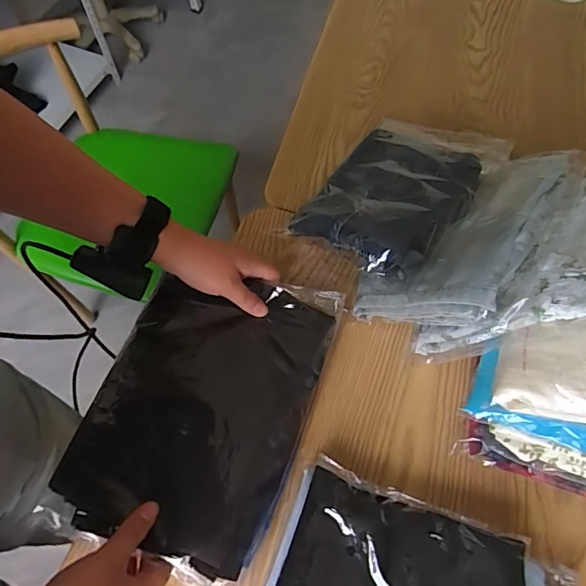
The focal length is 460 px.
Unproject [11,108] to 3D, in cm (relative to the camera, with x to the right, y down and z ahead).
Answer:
(-20.6, -13.6, 34.3)

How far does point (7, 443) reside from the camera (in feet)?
1.44

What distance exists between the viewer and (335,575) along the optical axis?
1.260 feet

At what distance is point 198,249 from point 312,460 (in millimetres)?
236

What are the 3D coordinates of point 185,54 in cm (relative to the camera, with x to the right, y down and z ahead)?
(-45.0, -100.1, 189.2)

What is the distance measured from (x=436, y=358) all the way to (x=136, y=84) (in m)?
1.76

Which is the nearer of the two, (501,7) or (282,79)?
(501,7)

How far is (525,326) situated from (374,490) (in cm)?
19.8

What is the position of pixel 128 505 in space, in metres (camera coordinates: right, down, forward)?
(-0.134, 0.173, 0.397)

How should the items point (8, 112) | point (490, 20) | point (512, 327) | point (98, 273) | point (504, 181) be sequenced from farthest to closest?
point (490, 20) > point (504, 181) > point (98, 273) > point (512, 327) > point (8, 112)

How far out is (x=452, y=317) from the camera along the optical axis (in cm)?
41.7

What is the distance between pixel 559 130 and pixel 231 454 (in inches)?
26.28

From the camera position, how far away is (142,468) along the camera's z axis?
410 mm

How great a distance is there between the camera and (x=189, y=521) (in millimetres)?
390

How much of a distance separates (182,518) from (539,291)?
0.35 metres

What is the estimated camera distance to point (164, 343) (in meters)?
0.46

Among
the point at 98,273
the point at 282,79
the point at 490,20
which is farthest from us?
the point at 282,79

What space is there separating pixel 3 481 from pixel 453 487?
415mm

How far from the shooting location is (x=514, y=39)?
76.4 centimetres

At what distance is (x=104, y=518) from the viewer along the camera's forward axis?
395mm

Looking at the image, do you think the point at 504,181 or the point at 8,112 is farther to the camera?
the point at 504,181

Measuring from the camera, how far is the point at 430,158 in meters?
0.56

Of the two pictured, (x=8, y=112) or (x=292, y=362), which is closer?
(x=8, y=112)
